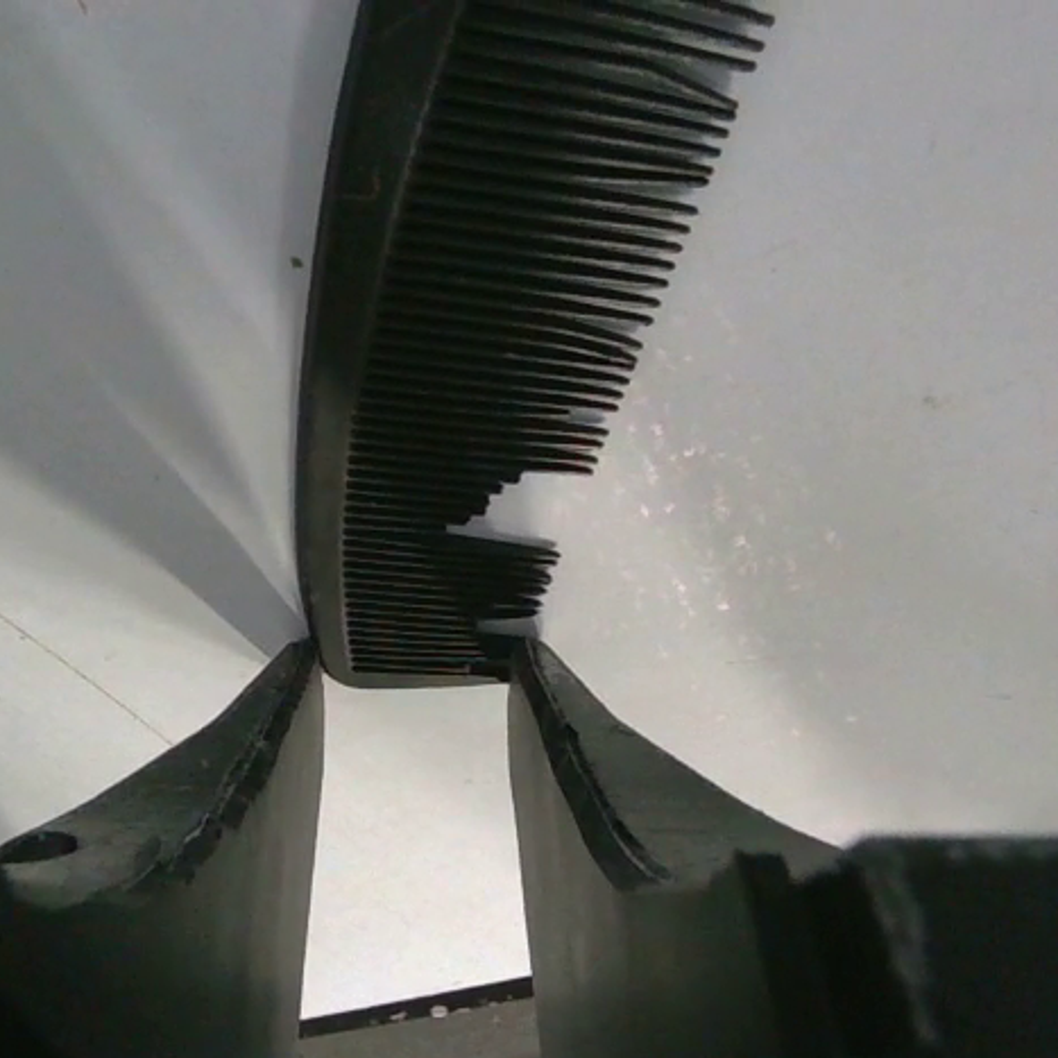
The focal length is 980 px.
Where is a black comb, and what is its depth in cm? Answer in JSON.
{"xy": [535, 112], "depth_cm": 8.9}
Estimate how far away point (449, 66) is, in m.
0.086
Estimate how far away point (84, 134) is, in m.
0.091
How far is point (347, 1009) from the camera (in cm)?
26.4
